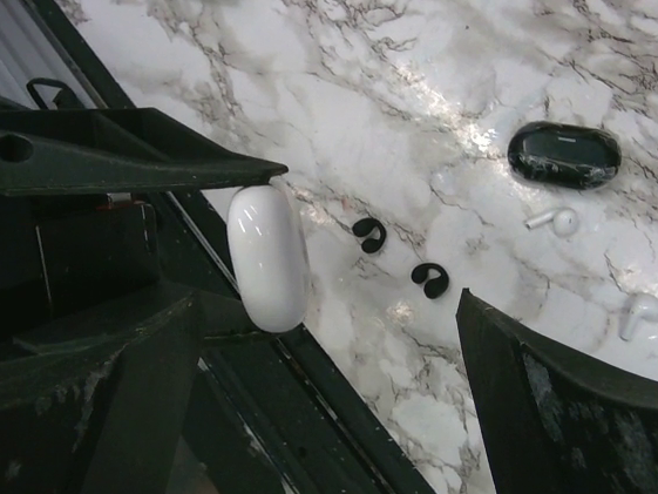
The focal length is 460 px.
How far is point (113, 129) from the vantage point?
16.9cm

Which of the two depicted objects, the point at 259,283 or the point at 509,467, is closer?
the point at 509,467

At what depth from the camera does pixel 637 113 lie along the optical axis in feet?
0.93

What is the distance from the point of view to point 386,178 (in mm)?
351

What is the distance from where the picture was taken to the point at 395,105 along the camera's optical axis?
35.0cm

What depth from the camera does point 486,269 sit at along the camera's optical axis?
318 millimetres

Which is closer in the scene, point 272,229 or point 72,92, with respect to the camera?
point 272,229

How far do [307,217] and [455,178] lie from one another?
12.1cm

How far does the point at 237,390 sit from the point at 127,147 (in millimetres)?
280

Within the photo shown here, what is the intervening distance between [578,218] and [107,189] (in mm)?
278

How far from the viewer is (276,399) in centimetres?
38.3

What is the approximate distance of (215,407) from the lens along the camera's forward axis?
0.40 meters

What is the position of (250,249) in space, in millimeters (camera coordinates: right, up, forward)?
(-25, -1, 149)

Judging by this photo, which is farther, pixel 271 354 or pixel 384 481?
pixel 271 354

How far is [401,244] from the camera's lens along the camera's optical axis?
1.128ft

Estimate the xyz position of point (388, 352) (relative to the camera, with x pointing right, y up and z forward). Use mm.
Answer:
(45, -79, 345)

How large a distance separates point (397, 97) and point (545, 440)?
0.31m
